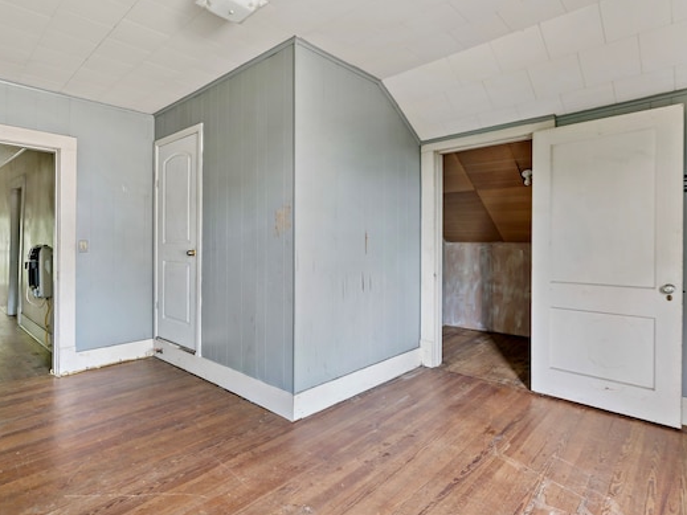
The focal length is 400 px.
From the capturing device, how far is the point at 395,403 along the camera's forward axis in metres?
2.91

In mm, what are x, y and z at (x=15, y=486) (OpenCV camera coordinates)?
(-1555, 1083, 1793)

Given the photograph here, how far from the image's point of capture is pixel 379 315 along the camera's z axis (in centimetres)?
332

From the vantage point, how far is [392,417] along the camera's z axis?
2674 mm

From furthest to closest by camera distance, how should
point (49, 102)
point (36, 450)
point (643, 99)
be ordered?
1. point (49, 102)
2. point (643, 99)
3. point (36, 450)

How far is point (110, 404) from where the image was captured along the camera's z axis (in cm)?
276

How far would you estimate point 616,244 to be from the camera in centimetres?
280

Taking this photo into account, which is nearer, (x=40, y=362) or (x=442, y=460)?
(x=442, y=460)

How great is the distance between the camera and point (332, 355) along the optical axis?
2.87 meters

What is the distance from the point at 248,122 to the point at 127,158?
5.44 ft

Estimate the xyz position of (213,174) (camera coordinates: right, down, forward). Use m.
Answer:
(-1.08, -0.69, 3.24)

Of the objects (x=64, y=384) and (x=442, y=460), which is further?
(x=64, y=384)

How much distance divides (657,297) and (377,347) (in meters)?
1.91

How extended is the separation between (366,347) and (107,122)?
316cm

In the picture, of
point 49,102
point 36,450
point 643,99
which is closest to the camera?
point 36,450

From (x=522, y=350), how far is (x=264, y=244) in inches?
127

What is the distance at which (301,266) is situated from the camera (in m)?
2.63

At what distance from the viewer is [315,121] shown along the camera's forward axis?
2724 millimetres

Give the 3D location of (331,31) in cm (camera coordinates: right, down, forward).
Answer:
(-8, -142, 248)

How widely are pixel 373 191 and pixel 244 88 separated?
127 cm

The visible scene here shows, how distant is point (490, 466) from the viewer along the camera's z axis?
212 centimetres

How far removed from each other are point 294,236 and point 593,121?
87.9 inches

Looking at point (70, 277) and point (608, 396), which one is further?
point (70, 277)
